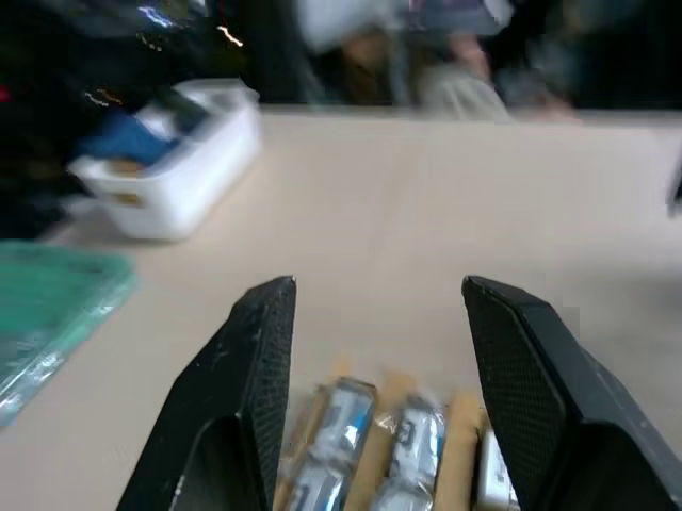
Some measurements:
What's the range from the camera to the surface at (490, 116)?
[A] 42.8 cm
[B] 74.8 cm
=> B
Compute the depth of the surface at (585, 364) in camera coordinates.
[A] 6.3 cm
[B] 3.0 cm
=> A
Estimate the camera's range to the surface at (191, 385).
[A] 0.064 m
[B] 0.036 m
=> A
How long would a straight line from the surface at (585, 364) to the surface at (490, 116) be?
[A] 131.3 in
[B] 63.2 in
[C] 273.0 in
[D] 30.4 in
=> D
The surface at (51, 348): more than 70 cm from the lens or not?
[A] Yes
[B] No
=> B
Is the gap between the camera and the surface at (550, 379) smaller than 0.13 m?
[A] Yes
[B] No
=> A
